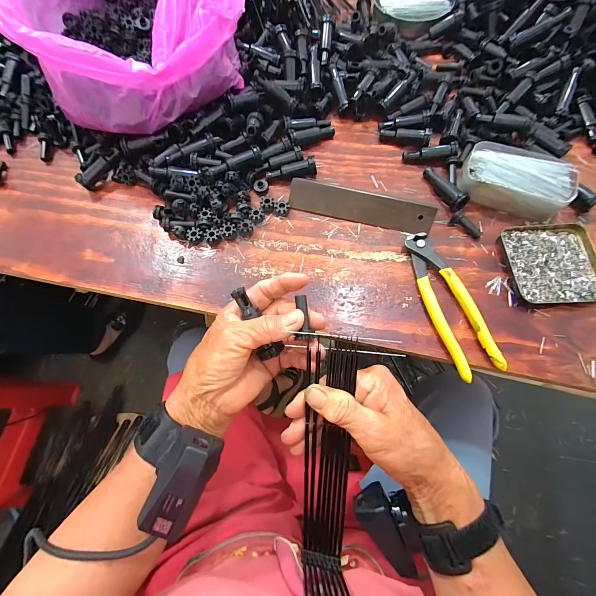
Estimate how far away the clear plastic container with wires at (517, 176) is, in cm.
37.0
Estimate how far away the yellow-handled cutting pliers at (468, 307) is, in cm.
33.1
